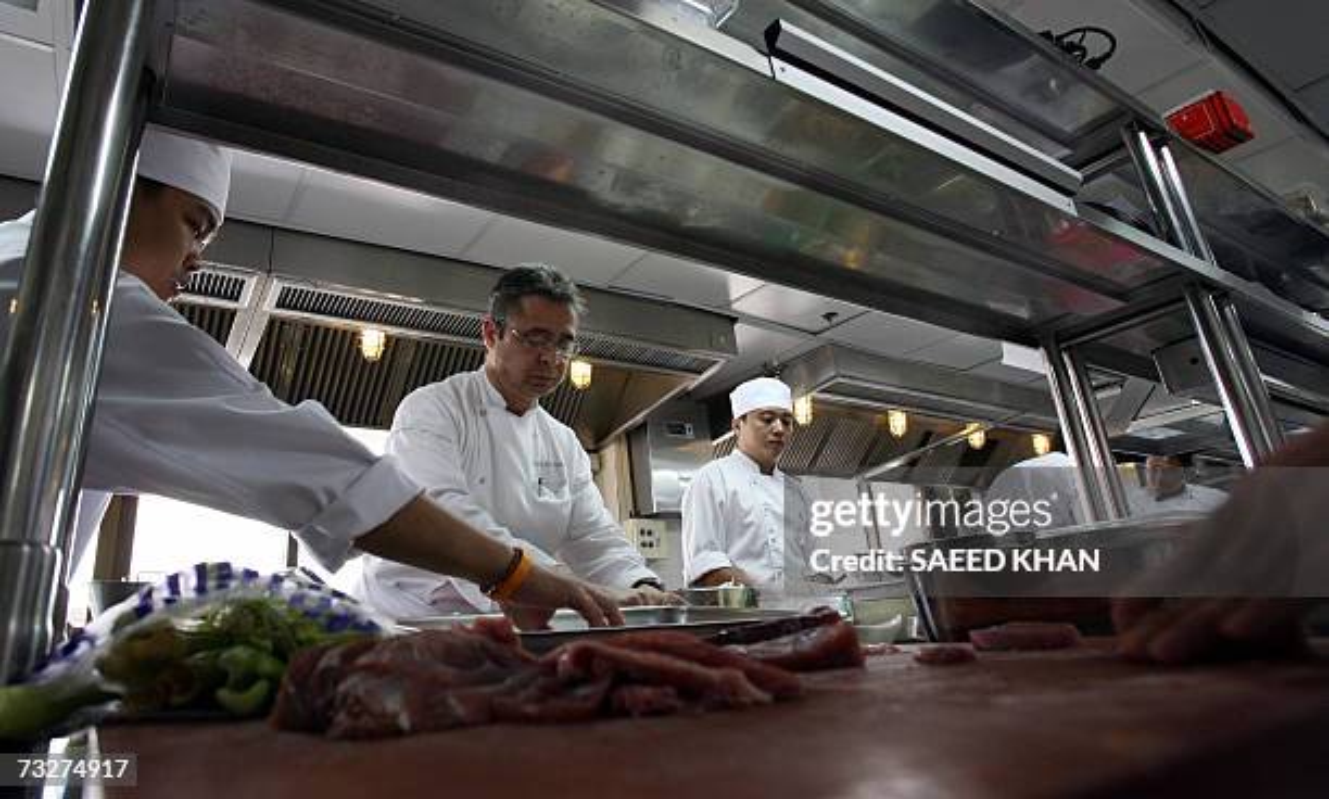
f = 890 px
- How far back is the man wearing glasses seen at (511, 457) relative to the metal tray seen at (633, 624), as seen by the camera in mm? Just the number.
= 640
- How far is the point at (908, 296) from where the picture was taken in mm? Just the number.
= 1199
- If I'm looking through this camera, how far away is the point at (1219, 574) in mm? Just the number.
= 553
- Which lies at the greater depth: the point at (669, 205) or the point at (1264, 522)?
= point at (669, 205)
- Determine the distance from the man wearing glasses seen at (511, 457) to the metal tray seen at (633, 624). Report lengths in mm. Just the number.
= 705
